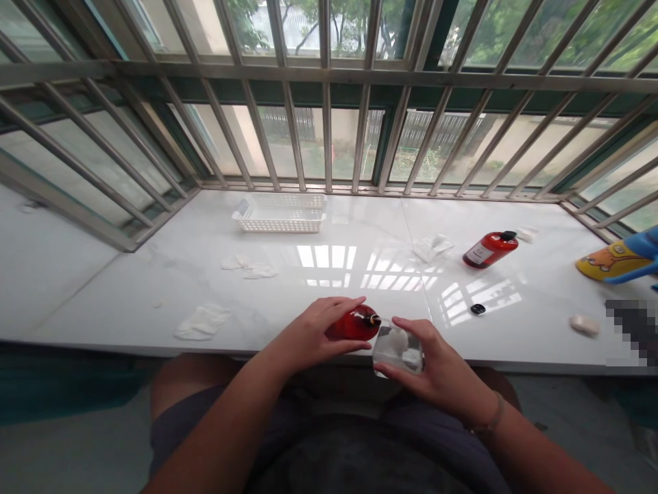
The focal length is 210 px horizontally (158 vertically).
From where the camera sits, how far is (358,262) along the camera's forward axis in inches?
58.47

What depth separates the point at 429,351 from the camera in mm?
267

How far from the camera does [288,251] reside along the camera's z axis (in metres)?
1.309

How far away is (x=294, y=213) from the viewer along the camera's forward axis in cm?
71.1

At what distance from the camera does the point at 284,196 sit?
71.0 centimetres

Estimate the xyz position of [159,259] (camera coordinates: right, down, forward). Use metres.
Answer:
(-0.456, 0.043, 0.604)

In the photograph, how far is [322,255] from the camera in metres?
1.309

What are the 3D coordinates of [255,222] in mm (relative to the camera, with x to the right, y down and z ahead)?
(-215, -95, 635)

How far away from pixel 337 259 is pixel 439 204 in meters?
0.711

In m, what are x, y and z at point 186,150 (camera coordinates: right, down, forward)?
(-0.491, -0.441, 0.759)

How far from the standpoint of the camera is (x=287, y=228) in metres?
0.636

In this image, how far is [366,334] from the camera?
0.336m

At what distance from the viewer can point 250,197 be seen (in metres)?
0.719

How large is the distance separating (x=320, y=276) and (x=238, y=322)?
3.806 feet
